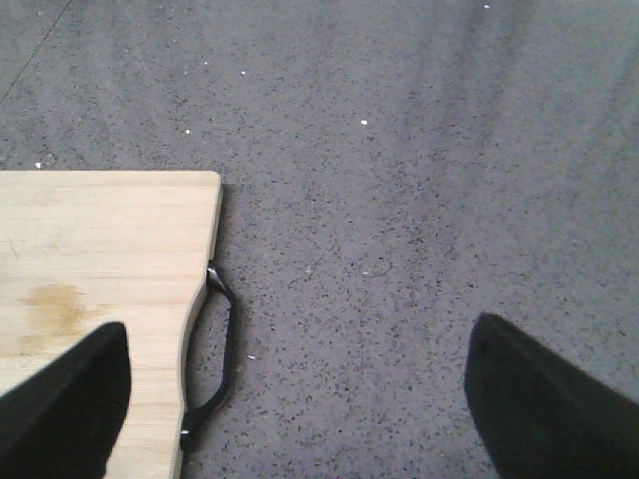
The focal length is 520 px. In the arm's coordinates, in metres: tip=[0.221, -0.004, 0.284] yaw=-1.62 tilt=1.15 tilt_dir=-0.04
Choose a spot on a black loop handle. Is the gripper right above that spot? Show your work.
Black loop handle: pixel (221, 342)
Spot straight below the gripper: below the image
Error right in the image ≈ -0.056 m
Error up in the image ≈ 0.106 m
Image right, in the arm's axes = (cos(yaw), sin(yaw)) = (cos(-1.62), sin(-1.62)) = (-0.049, -0.999)
Image up, in the arm's axes = (-sin(yaw), cos(yaw)) = (0.999, -0.049)
Move = error right × image right + error up × image up = -0.056 × (-0.049, -0.999) + 0.106 × (0.999, -0.049) = (0.109, 0.051) m
Target = tip + move = (0.221, -0.004) + (0.109, 0.051) = (0.330, 0.047) m
Length of the move = √(0.109² + 0.051²) = 0.120 m
Lined up (within 0.02 m)? 0.120 ≥ 0.02, so no
